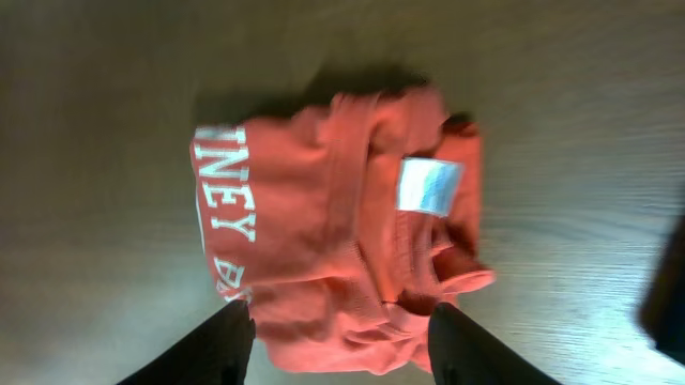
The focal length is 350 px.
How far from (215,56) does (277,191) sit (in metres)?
0.14

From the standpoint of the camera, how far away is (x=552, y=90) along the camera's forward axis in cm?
21.5

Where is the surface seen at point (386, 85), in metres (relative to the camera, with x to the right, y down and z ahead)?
(0.034, -0.076, 0.249)

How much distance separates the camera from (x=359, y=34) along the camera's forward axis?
0.809 ft

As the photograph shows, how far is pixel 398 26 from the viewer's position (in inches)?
9.30

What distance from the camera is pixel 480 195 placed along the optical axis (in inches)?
9.67

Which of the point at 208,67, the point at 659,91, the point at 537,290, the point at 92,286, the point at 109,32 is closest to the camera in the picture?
the point at 659,91

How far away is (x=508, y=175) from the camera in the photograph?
23.6cm

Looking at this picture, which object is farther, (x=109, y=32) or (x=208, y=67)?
(x=109, y=32)

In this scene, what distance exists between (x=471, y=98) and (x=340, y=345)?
188mm

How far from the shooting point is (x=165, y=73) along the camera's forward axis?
0.31 metres

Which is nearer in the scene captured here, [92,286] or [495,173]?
[495,173]

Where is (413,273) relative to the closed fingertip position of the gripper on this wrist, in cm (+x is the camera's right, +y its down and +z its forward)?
(4.9, 1.8, 13.1)

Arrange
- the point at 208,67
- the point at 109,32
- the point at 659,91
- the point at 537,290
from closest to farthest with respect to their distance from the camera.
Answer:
the point at 659,91 → the point at 537,290 → the point at 208,67 → the point at 109,32

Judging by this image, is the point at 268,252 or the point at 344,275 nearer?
the point at 344,275

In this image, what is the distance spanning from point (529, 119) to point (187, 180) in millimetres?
296

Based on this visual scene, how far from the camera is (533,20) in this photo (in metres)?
0.21

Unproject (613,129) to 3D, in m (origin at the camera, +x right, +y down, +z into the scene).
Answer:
(0.167, -0.037, 0.209)

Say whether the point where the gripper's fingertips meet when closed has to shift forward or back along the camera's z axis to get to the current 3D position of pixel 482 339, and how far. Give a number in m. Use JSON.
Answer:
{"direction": "back", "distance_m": 0.026}

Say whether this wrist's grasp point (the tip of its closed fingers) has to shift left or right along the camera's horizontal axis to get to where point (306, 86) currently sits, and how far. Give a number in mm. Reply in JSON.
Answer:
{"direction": "left", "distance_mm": 25}

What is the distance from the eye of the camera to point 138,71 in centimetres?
32.4

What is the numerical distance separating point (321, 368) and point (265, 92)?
217mm

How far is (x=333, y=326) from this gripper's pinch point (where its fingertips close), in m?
0.15

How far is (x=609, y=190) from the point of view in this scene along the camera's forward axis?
0.717 feet

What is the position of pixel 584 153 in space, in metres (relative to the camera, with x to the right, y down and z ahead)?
(0.155, -0.024, 0.218)

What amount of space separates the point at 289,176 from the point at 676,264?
0.26 meters

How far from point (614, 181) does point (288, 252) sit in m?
0.22
